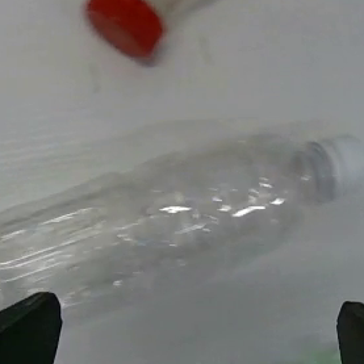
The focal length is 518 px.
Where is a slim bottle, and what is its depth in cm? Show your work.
Position in the image: (151, 226)
Opposite edges: (131, 169), (166, 271)
Apparent size = sqrt((166 - 131)^2 + (271 - 169)^2) = 108 px
Actual size ≈ 5.8 cm
Depth = focal length * actual size / apparent size = 518 * 5.8 / 108 = 27.8 cm
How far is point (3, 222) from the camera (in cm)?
26.6
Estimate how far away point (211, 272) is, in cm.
28.8
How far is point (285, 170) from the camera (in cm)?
29.8
